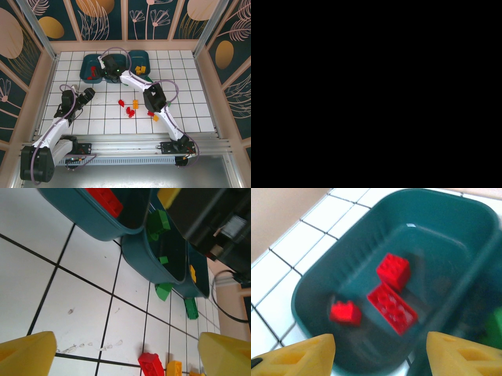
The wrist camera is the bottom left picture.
The range from the camera to the worktop located at (90, 317) is 219 millimetres.
The range from the camera to the point at (151, 261) is 265 millimetres.
The range from the camera to the point at (126, 341) is 262 millimetres.
The range from the camera to the point at (48, 333) is 87 millimetres.
The range from the camera to the point at (231, 353) is 67 millimetres.
